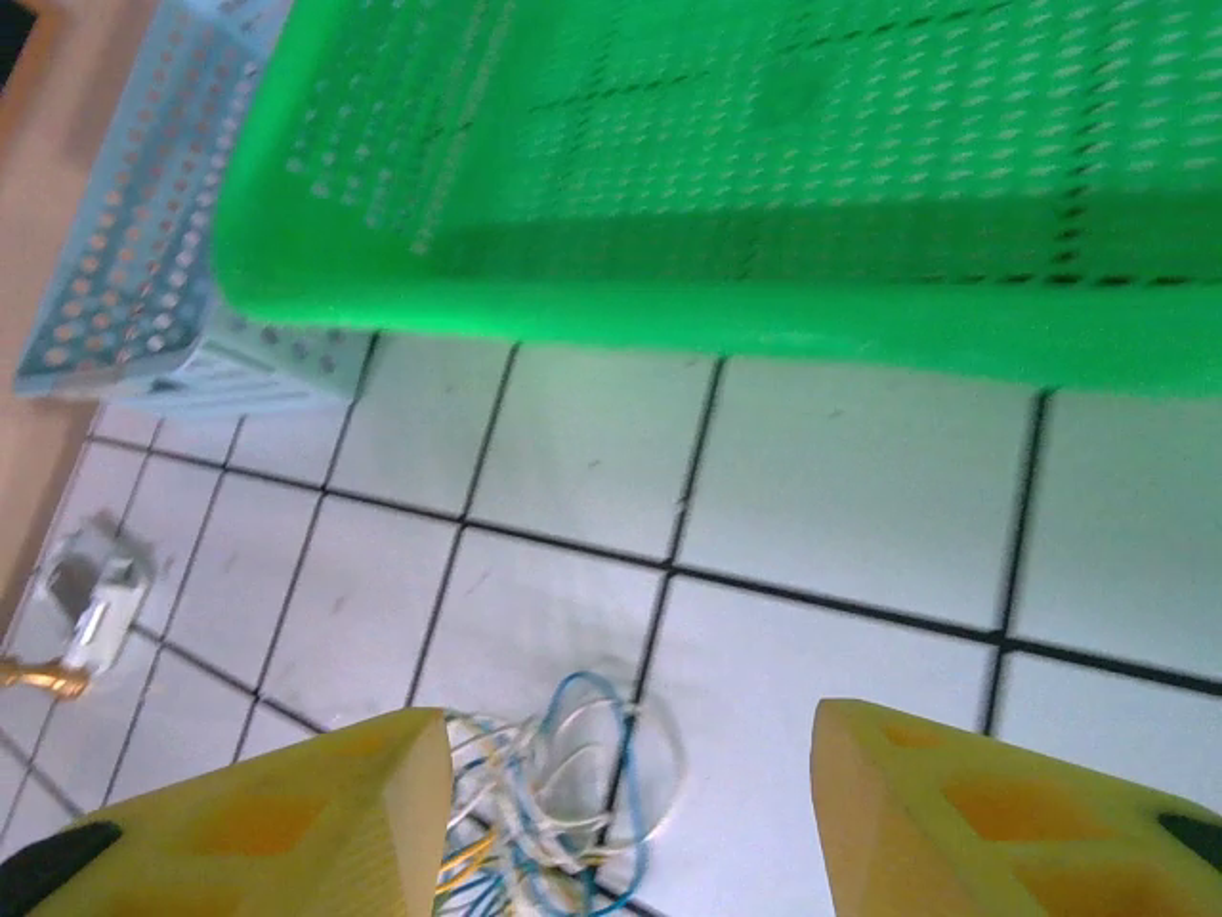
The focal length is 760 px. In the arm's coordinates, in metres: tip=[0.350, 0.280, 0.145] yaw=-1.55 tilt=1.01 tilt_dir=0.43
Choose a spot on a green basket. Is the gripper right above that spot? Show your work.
Green basket: pixel (965, 186)
Going straight down, the gripper lands at: (902, 773)
Gap right in the image: about 0.049 m
Gap up in the image: about 0.161 m
Image right, in the arm's axes = (cos(yaw), sin(yaw)) = (cos(-1.55), sin(-1.55)) = (0.021, -1.000)
Image up, in the arm's axes = (-sin(yaw), cos(yaw)) = (1.000, 0.021)
Move = gap right * image right + gap up * image up = 0.049 * (0.021, -1.000) + 0.161 * (1.000, 0.021) = (0.162, -0.046) m
Target = tip + move = (0.350, 0.280) + (0.162, -0.046) = (0.512, 0.234) m
Length of the move = sqrt(0.162^2 + (-0.046)^2) = 0.168 m
Lined up (within 0.02 m)? 0.168 >= 0.02, so no
